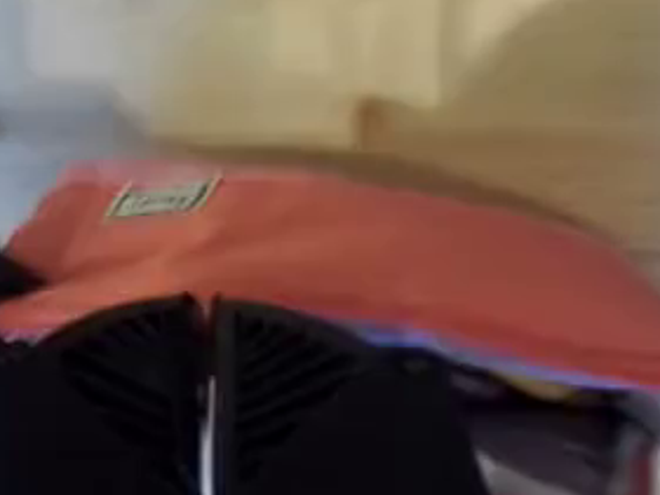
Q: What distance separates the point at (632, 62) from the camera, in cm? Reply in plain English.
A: From the viewpoint of this photo, the point at (632, 62) is 28.5 centimetres away.
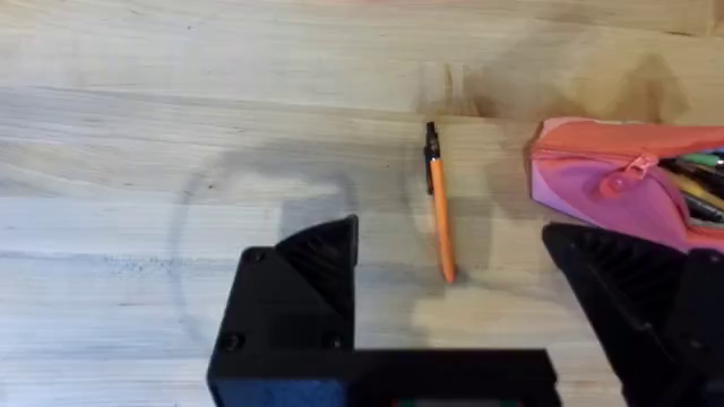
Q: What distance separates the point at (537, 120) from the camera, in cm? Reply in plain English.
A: From the viewpoint of this photo, the point at (537, 120) is 38.4 centimetres away.
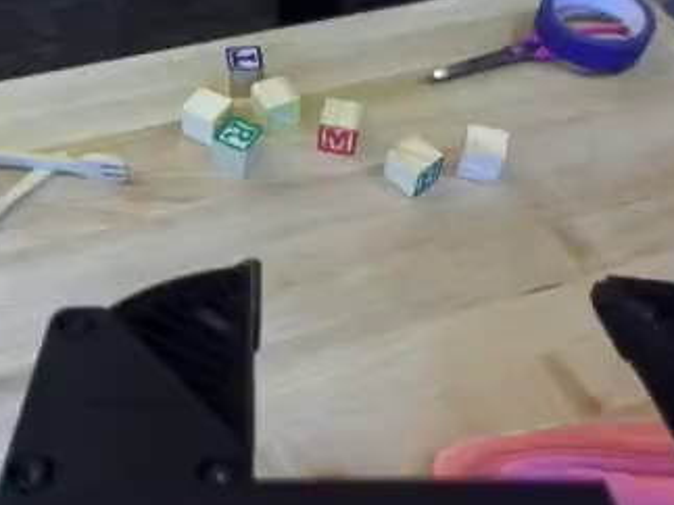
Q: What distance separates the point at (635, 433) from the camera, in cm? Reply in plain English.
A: From the viewpoint of this photo, the point at (635, 433) is 44.7 centimetres away.
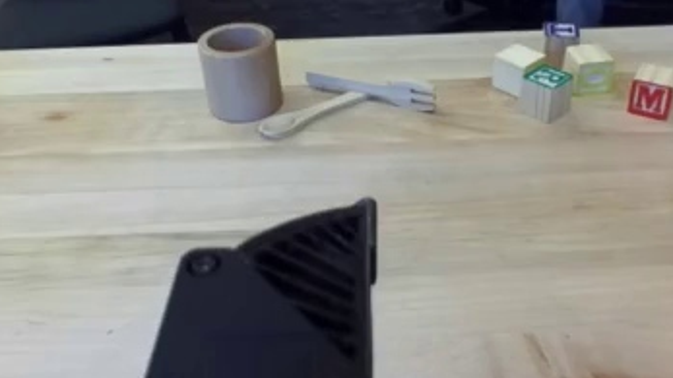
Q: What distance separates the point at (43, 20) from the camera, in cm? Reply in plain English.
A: From the viewpoint of this photo, the point at (43, 20) is 151.9 centimetres away.
